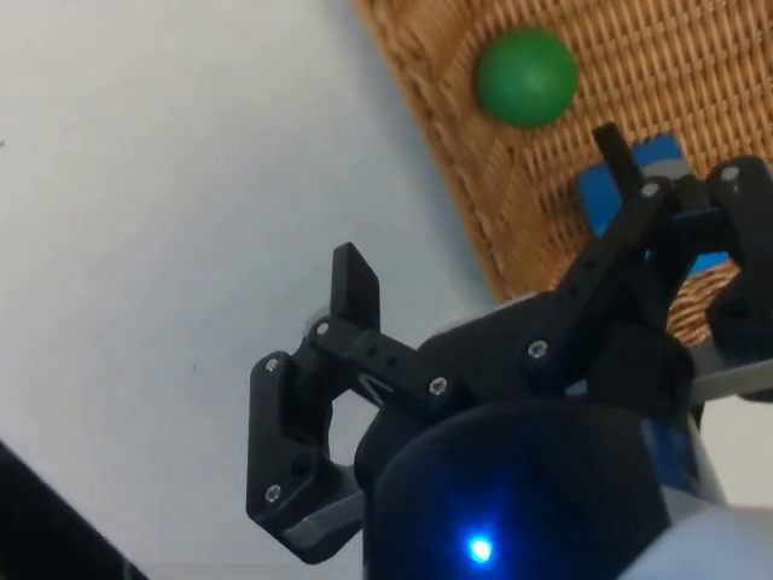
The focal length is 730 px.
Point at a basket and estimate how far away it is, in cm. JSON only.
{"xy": [683, 67], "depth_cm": 34.5}
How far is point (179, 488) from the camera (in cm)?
60.1
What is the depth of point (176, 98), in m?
0.383
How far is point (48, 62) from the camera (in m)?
0.374
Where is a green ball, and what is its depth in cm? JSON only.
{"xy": [527, 71], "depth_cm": 31.9}
